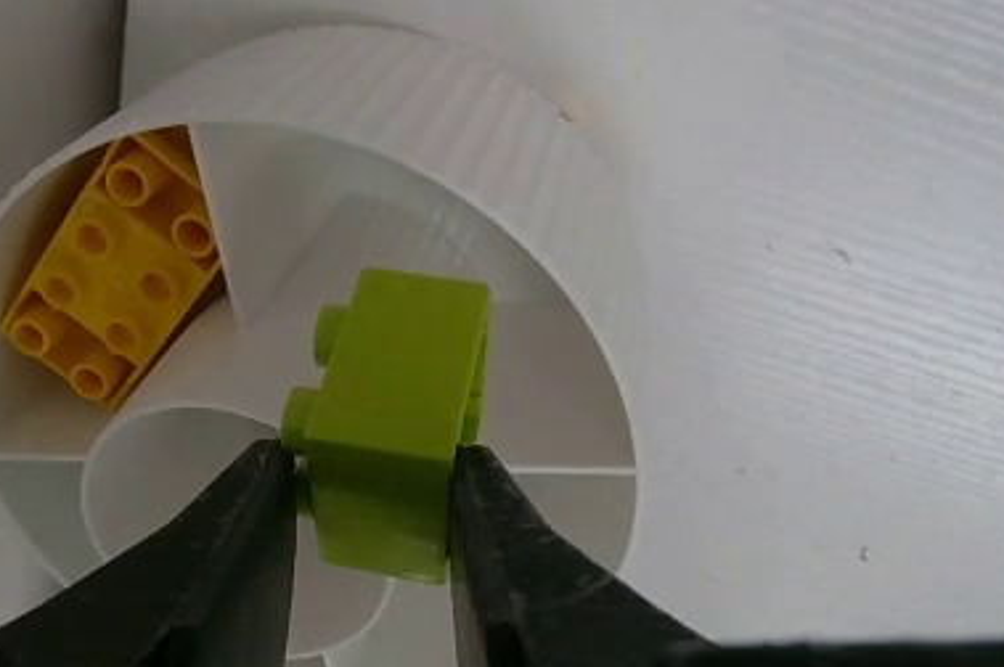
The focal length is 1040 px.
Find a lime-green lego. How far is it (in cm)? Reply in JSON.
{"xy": [377, 438], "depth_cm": 13.1}
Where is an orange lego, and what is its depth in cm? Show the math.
Pixel: (128, 266)
Opposite edges: (63, 218), (197, 304)
Size in the image = √((197 − 63)² + (304 − 218)²) = 159 px
True size ≈ 3.4 cm
Depth = focal length × true size ÷ size in the image = 1040 × 3.4 ÷ 159 = 22.2 cm
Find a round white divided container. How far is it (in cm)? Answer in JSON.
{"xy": [358, 128], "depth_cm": 20.0}
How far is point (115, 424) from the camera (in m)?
0.193
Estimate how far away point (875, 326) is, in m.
0.276
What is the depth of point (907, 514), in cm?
30.3
